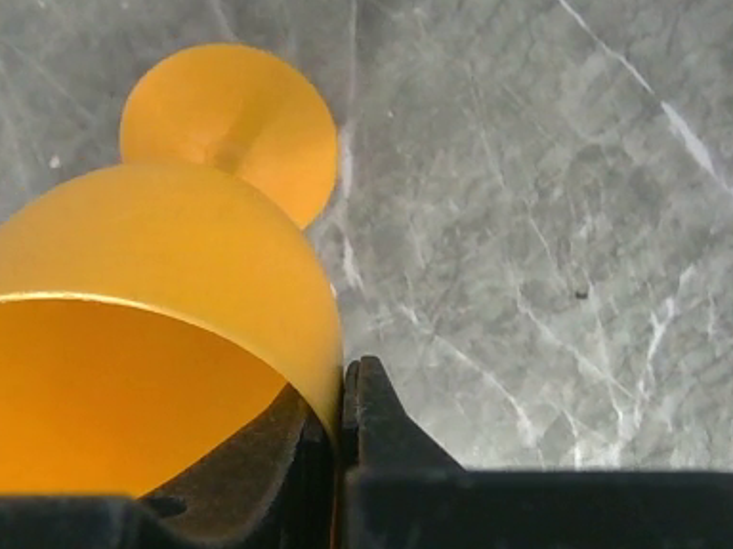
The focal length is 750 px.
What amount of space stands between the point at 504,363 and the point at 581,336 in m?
0.034

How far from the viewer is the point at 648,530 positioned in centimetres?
3.6

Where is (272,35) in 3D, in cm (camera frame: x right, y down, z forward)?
(-3.8, -9.6, 30.2)

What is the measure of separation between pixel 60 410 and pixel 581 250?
21.2 centimetres

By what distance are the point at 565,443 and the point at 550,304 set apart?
0.209ft

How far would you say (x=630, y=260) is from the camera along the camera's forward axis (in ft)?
0.988

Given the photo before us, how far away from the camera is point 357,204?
0.314 metres

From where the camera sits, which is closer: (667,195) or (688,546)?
(688,546)

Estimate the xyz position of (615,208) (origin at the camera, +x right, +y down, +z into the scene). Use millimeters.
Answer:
(99, -26, 297)

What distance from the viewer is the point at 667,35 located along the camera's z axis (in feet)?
0.913

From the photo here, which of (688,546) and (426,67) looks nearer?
(688,546)

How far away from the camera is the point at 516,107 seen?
0.963ft

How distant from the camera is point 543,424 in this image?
32.5cm

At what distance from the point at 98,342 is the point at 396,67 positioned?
0.176 m

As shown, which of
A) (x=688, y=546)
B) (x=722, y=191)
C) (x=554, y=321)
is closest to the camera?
(x=688, y=546)

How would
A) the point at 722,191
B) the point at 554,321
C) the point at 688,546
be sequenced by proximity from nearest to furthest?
the point at 688,546 → the point at 722,191 → the point at 554,321

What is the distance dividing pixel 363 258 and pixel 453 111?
0.234 feet

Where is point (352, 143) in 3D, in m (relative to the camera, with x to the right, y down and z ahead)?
(-0.006, -0.053, 0.308)

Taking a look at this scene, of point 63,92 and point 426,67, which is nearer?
point 426,67

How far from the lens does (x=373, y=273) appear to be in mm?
320

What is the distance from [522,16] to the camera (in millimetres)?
285

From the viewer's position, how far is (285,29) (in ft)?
0.986
